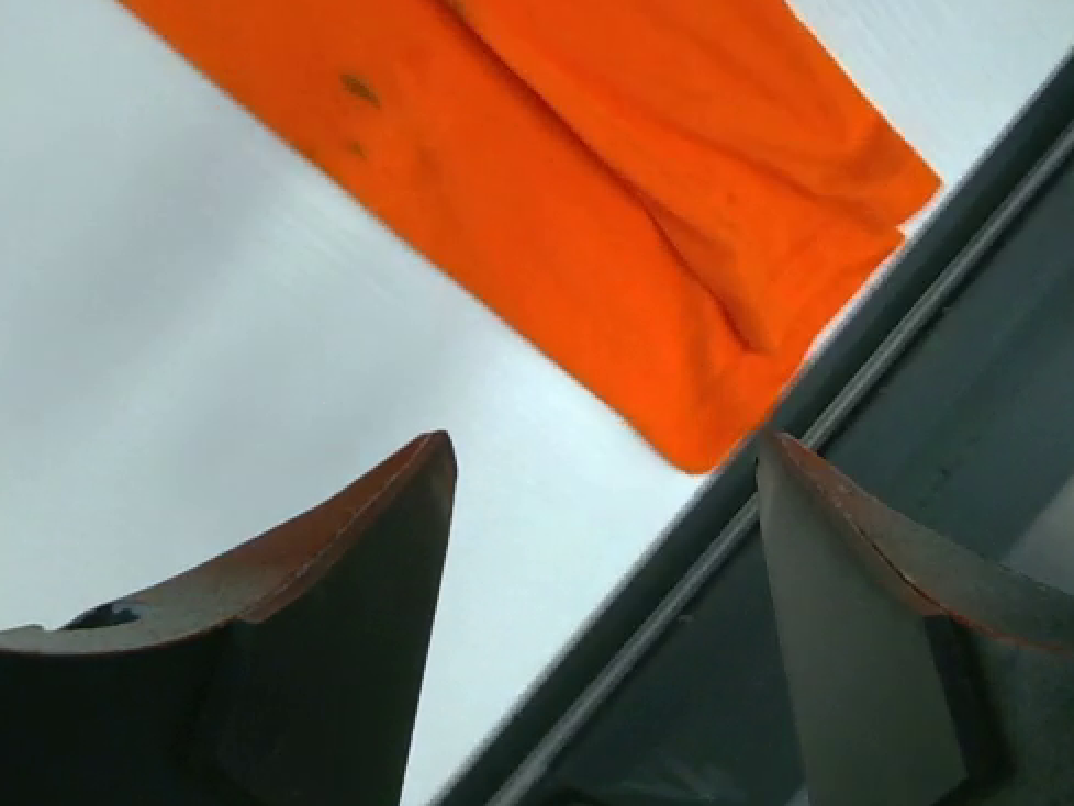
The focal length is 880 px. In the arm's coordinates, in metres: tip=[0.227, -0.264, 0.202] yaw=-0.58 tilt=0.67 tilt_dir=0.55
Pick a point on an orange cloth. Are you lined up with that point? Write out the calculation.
Orange cloth: at (497, 14)
Going straight down, the gripper lands at: (429, 262)
Gap right in the picture ≈ 0.026 m
Gap up in the picture ≈ 0.086 m
Picture right, in the arm's axes = (cos(yaw), sin(yaw)) = (cos(-0.58), sin(-0.58)) = (0.836, -0.548)
Picture up, in the arm's axes = (-sin(yaw), cos(yaw)) = (0.548, 0.836)
Move = gap right · picture right + gap up · picture up = 0.026 · (0.836, -0.548) + 0.086 · (0.548, 0.836) = (0.069, 0.058) m
Goal = tip + move = (0.227, -0.264) + (0.069, 0.058) = (0.296, -0.206) m
Distance to move = √(0.069² + 0.058²) = 0.090 m
Lined up (within 0.02 m)? 0.090 ≥ 0.02, so no
